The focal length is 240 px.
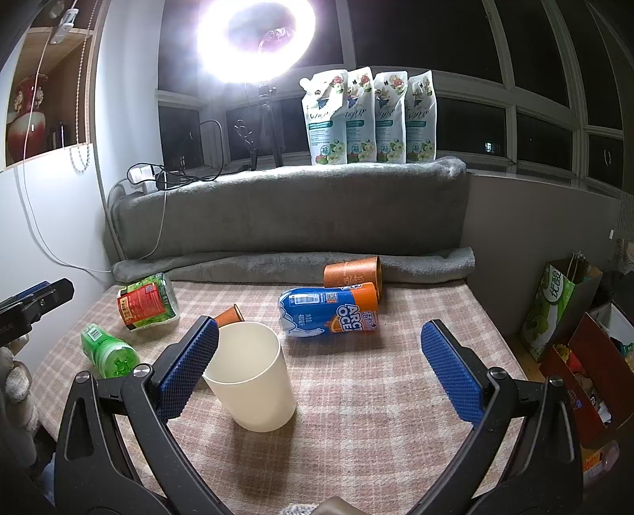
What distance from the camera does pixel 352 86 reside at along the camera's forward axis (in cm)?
45.1

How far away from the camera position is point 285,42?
395 millimetres

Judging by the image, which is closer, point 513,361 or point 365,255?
point 513,361

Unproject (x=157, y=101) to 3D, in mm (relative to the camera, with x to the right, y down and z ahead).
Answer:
(-600, -557, 638)

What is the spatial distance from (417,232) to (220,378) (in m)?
0.396

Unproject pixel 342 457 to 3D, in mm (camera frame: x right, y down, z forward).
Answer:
(22, 188, 162)

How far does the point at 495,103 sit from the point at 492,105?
0.071ft

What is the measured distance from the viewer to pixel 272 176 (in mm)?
425

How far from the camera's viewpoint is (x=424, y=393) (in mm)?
213

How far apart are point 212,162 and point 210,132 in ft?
0.542

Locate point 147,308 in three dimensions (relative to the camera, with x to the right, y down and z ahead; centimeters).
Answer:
(-26.9, 9.1, 30.8)

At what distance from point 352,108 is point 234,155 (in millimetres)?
918

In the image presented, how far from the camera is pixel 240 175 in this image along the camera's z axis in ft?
1.491

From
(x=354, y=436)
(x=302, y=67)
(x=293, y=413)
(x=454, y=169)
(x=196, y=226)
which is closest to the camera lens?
(x=354, y=436)

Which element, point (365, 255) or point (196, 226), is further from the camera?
point (196, 226)

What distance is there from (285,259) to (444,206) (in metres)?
0.312

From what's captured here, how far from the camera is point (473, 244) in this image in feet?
1.395

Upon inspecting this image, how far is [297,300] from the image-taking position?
0.980 ft

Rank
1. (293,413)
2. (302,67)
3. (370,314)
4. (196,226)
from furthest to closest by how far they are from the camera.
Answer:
(302,67)
(196,226)
(370,314)
(293,413)

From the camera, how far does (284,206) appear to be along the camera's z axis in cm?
44.0

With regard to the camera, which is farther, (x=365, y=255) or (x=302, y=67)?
(x=302, y=67)

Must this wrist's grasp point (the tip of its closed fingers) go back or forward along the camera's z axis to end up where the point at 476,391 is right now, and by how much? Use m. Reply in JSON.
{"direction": "back", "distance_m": 0.074}

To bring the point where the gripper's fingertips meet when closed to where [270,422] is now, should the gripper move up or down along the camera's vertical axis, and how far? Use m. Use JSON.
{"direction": "down", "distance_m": 0.124}

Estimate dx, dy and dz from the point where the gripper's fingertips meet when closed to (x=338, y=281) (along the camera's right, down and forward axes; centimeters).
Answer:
(2.9, 0.9, 23.9)

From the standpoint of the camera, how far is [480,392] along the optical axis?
53 mm

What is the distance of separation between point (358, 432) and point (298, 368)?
11.2 cm

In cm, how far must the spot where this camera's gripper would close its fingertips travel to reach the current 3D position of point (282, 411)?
13.2
